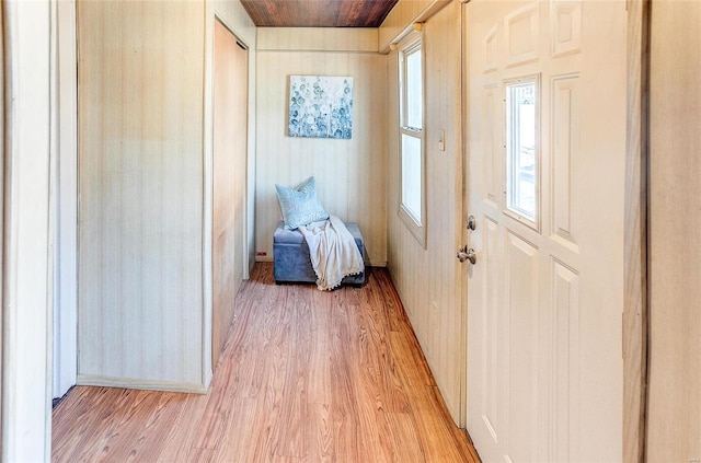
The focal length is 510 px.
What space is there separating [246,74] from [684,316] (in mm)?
4199

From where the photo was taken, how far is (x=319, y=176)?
16.8 ft

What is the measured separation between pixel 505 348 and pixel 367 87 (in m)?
3.74

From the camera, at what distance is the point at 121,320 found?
2.65m

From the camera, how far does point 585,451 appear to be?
1.24m

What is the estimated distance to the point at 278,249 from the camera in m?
4.50

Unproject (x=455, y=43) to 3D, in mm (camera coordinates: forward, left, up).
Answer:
(2281, -470, 847)

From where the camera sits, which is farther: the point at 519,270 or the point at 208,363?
the point at 208,363

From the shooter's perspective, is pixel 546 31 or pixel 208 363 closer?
pixel 546 31

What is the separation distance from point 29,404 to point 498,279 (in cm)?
147

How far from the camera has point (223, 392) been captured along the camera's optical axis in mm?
2676

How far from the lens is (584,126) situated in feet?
3.99

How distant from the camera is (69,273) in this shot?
2576 mm

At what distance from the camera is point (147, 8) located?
2.47 m

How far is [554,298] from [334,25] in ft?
13.4

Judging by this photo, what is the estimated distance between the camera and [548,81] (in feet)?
4.63

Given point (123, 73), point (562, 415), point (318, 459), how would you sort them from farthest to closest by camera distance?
1. point (123, 73)
2. point (318, 459)
3. point (562, 415)

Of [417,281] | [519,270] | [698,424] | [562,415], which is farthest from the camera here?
[417,281]

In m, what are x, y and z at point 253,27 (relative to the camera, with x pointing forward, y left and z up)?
(4.64, 0.89, 1.87)

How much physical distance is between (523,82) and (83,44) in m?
2.12

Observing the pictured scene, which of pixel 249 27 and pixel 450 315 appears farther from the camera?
pixel 249 27

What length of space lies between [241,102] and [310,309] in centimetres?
178

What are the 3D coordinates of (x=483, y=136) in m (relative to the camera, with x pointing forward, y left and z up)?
(1.98, -0.52, 0.37)
